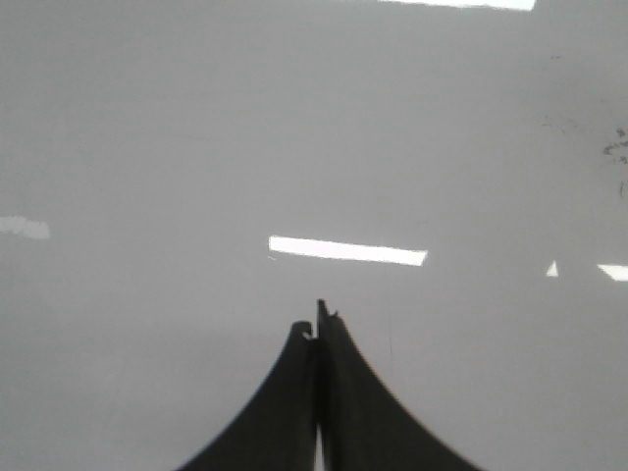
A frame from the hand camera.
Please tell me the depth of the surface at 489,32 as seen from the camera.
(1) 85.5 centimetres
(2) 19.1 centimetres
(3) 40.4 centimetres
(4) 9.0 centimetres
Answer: (3)
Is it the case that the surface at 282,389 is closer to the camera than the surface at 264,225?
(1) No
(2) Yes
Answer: (2)
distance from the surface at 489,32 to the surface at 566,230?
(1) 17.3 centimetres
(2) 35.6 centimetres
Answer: (1)
